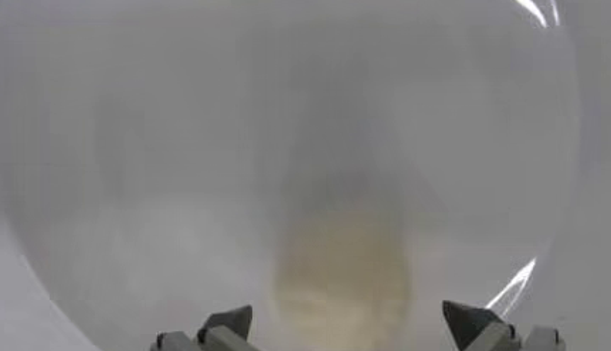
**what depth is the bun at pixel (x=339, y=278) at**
Maybe 27.2 cm.

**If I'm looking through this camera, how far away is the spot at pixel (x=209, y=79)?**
25.1 cm.

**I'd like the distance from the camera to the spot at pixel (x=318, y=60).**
Close to 26.2 cm.

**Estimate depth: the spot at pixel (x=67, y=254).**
It's about 24.1 cm away.

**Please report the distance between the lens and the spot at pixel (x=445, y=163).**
Approximately 28.1 cm.

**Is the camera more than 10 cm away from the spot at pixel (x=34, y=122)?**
yes

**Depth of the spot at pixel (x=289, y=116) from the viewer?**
Somewhere near 26.1 cm.

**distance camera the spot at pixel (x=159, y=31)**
It's about 24.4 cm away.

